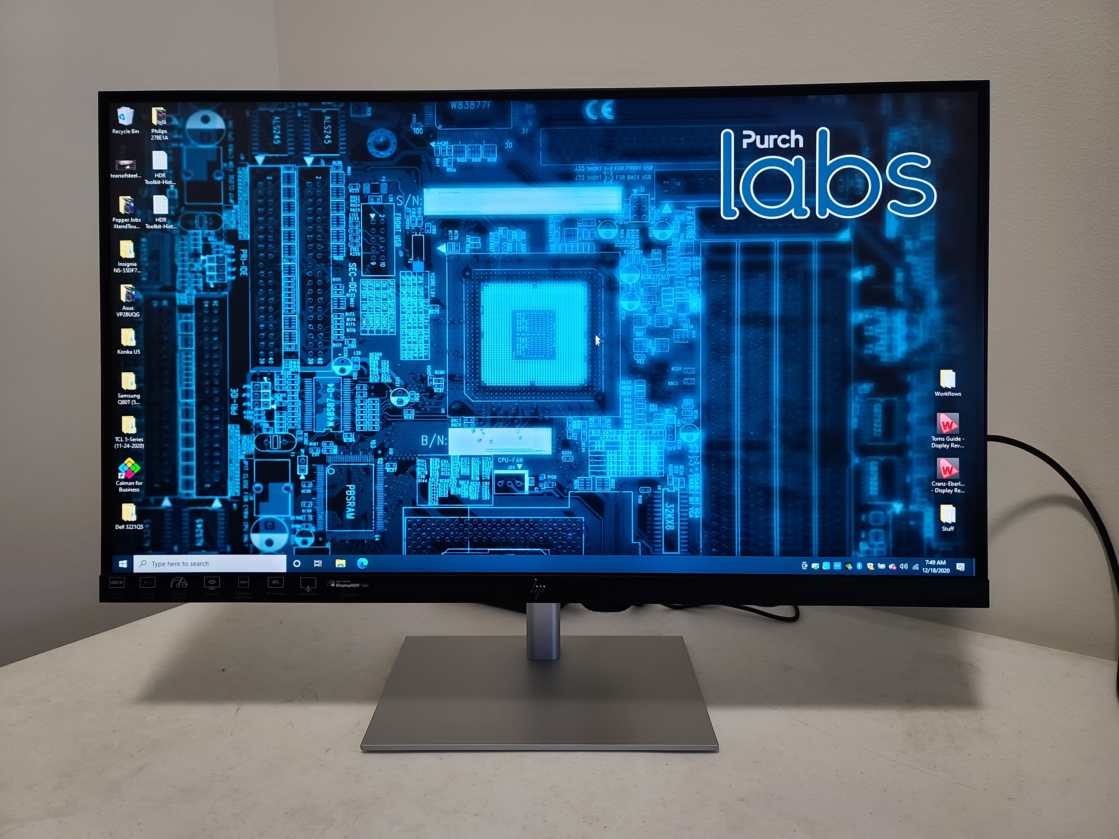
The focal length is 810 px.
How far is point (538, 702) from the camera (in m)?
0.671
